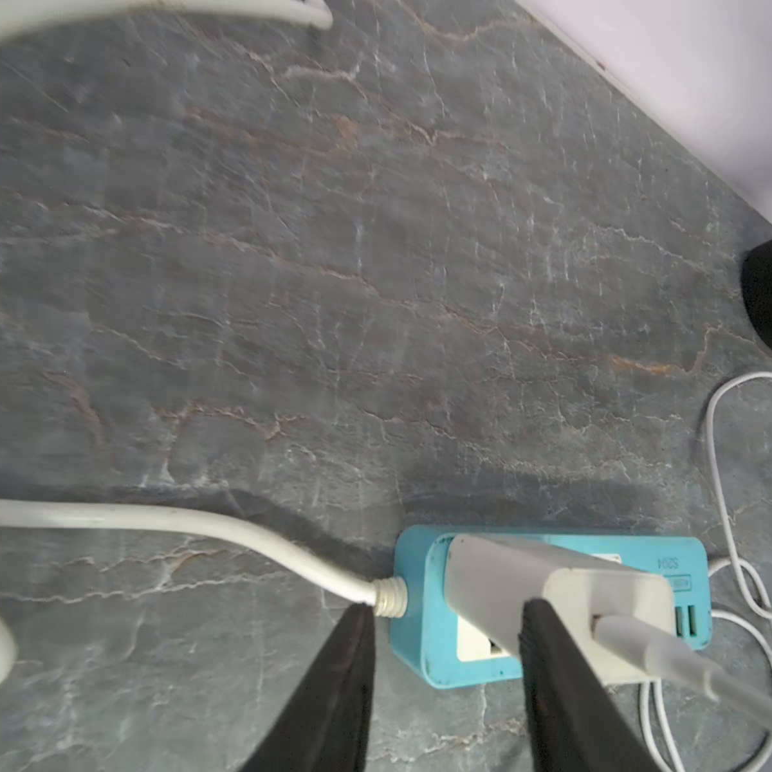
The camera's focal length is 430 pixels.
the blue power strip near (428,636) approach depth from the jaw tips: 38 millimeters
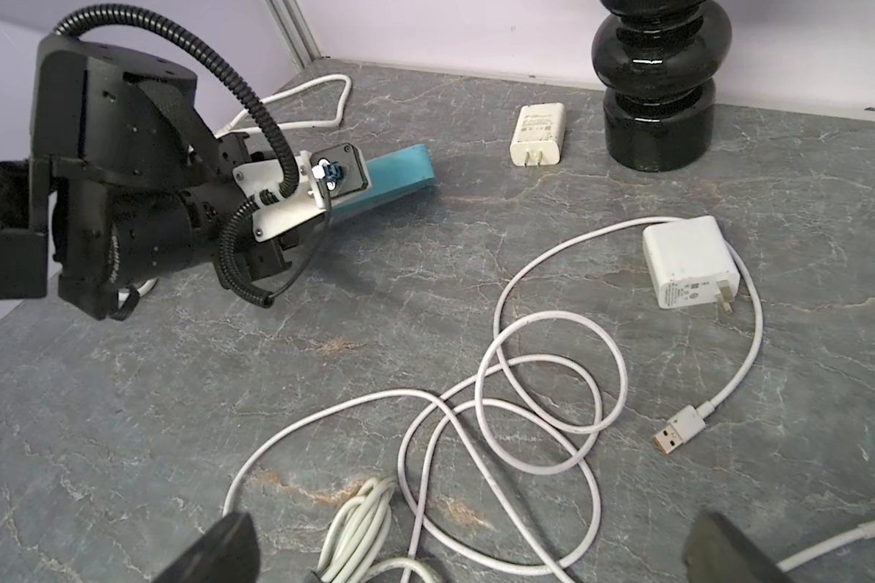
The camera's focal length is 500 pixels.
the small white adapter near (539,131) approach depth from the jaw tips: 406 millimeters
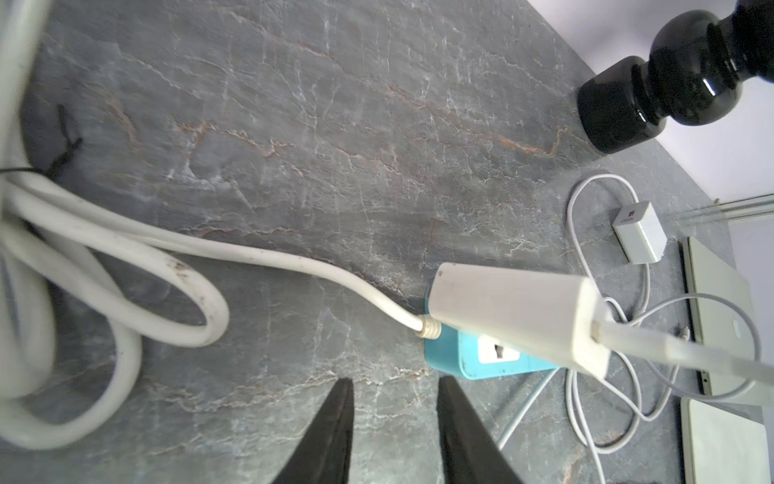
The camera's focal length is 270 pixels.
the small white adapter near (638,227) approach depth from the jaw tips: 209 millimeters
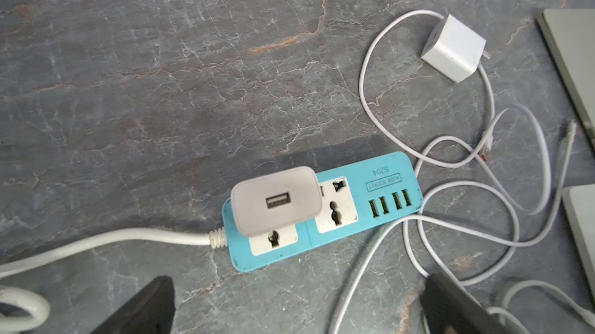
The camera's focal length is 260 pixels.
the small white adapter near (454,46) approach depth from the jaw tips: 223 millimeters
